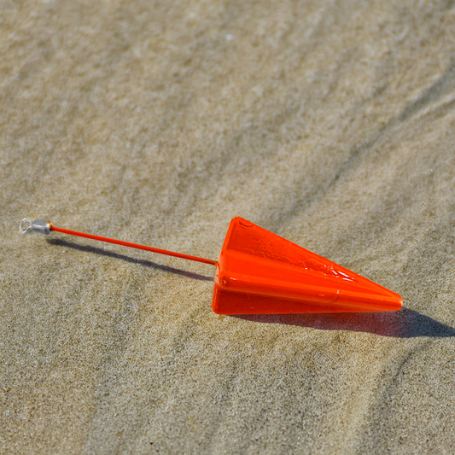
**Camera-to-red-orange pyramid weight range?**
Around 25.7 cm.

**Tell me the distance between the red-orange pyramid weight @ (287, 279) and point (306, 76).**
Around 12.9 cm.

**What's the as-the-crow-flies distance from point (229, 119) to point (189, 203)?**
Around 5.2 cm.

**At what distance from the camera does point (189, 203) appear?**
Around 30.4 cm.

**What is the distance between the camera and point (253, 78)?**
Around 34.1 cm.

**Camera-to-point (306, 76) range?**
Around 34.1 cm.

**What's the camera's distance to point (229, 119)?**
Around 32.8 cm.

